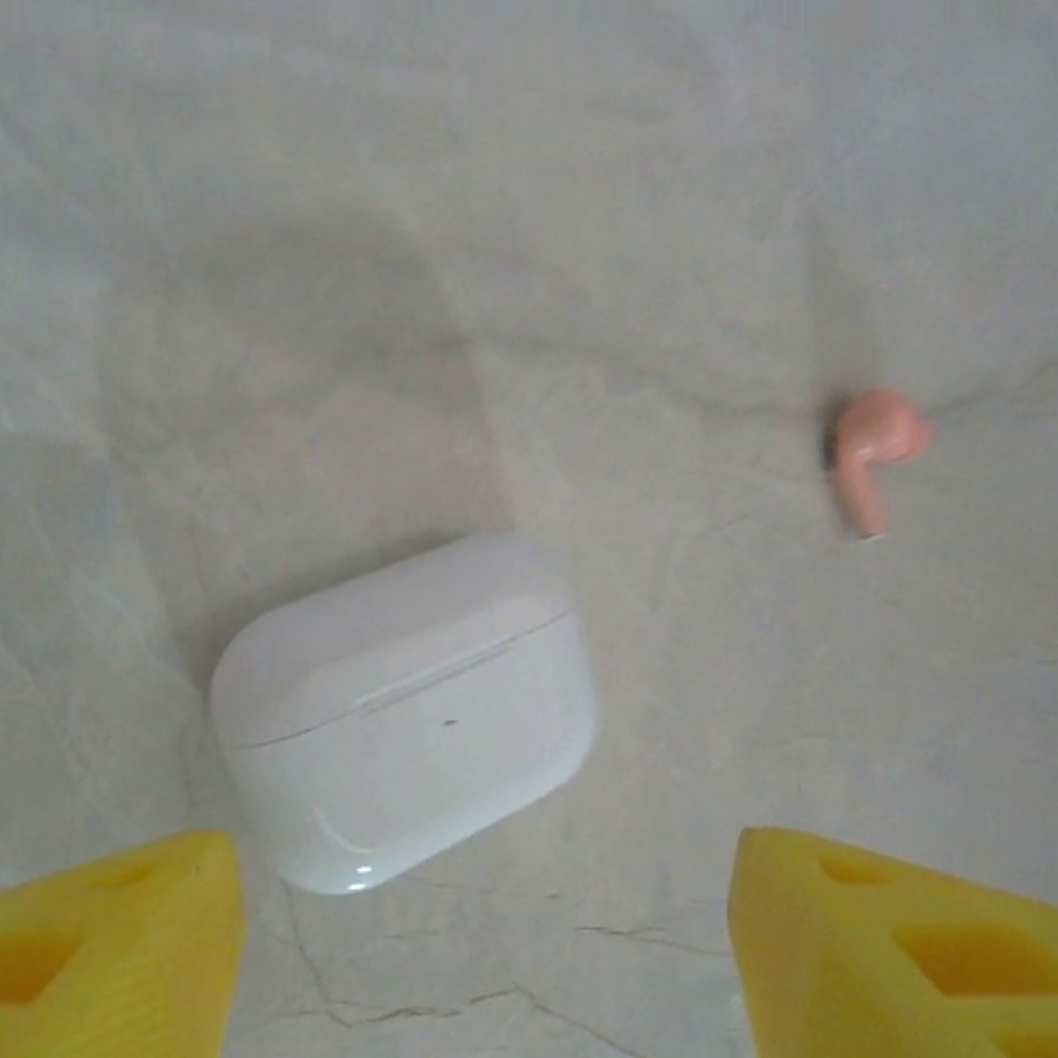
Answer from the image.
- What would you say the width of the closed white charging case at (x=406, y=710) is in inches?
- Maybe 2.3 inches.
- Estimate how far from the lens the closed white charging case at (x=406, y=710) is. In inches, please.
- Roughly 5.0 inches.
